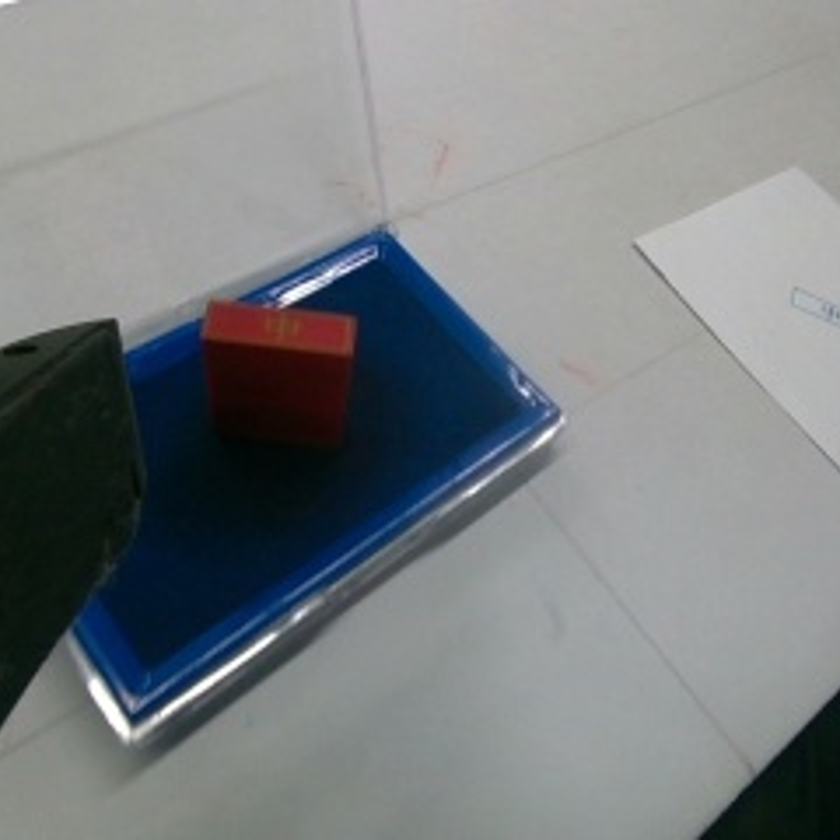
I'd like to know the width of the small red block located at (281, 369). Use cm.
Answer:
3.2 cm
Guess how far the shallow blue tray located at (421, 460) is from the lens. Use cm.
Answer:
20.3 cm
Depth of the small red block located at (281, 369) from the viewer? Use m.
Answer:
0.170 m
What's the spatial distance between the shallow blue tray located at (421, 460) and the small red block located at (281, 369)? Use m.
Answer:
0.050 m
